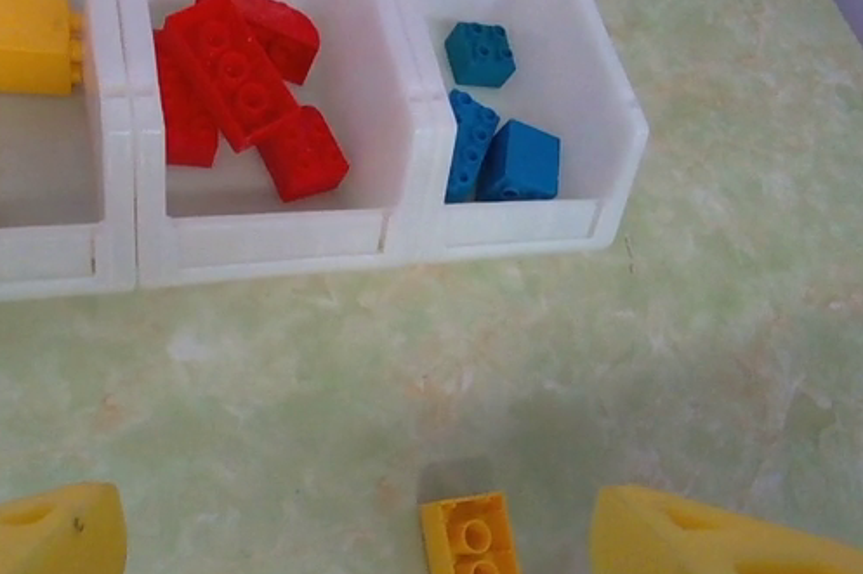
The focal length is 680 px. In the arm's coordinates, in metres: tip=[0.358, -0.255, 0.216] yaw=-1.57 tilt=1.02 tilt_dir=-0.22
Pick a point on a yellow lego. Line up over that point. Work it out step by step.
Yellow lego: at (466, 531)
Where the gripper would land: (182, 559)
Gap right in the picture ≈ 0.116 m
Gap up in the picture ≈ 0.015 m
Picture right, in the arm's axes = (cos(yaw), sin(yaw)) = (cos(-1.57), sin(-1.57)) = (0.001, -1.000)
Picture up, in the arm's axes = (-sin(yaw), cos(yaw)) = (1.000, 0.001)
Move = gap right × picture right + gap up × picture up = 0.116 × (0.001, -1.000) + 0.015 × (1.000, 0.001) = (0.015, -0.116) m
Target = tip + move = (0.358, -0.255) + (0.015, -0.116) = (0.373, -0.371) m
Length of the move = √(0.015² + (-0.116)²) = 0.117 m
Lined up before moving (within 0.02 m)? 0.117 ≥ 0.02, so no
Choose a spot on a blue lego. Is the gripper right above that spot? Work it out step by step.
Blue lego: at (481, 63)
Where the gripper would land: (182, 559)
Gap right in the picture ≈ 0.133 m
Gap up in the picture ≈ 0.269 m
Picture right, in the arm's axes = (cos(yaw), sin(yaw)) = (cos(-1.57), sin(-1.57)) = (0.001, -1.000)
Picture up, in the arm's axes = (-sin(yaw), cos(yaw)) = (1.000, 0.001)
Move = gap right × picture right + gap up × picture up = 0.133 × (0.001, -1.000) + 0.269 × (1.000, 0.001) = (0.269, -0.133) m
Target = tip + move = (0.358, -0.255) + (0.269, -0.133) = (0.627, -0.388) m
Length of the move = √(0.269² + (-0.133)²) = 0.300 m
Lined up (within 0.02 m)? 0.300 ≥ 0.02, so no
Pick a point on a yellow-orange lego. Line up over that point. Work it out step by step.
Yellow-orange lego: at (26, 33)
Where the gripper would land: (182, 559)
Gap right in the picture ≈ -0.097 m
Gap up in the picture ≈ 0.201 m
Picture right, in the arm's axes = (cos(yaw), sin(yaw)) = (cos(-1.57), sin(-1.57)) = (0.001, -1.000)
Picture up, in the arm's axes = (-sin(yaw), cos(yaw)) = (1.000, 0.001)
Move = gap right × picture right + gap up × picture up = -0.097 × (0.001, -1.000) + 0.201 × (1.000, 0.001) = (0.201, 0.097) m
Target = tip + move = (0.358, -0.255) + (0.201, 0.097) = (0.559, -0.158) m
Length of the move = √(0.201² + 0.097²) = 0.223 m
Lined up before moving (within 0.02 m)? 0.223 ≥ 0.02, so no
